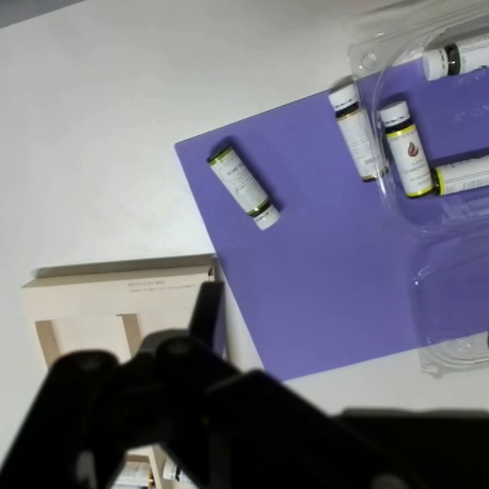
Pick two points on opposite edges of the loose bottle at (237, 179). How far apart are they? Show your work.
Real size ≈ 7.8 cm
Edges: (217, 152), (272, 225)
Size in pixels = √((272 - 217)² + (225 - 152)²) = 91 px
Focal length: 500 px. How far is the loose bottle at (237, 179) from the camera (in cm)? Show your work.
Distance from the camera = focal length × real size / size in pixels = 500 × 7.8 / 91 = 42.9 cm
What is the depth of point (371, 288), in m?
0.478
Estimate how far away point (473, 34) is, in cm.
39.2
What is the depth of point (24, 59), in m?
0.422
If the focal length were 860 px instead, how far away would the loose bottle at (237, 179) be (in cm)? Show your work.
Distance from the camera = focal length × real size / size in pixels = 860 × 7.8 / 91 = 73.7 cm
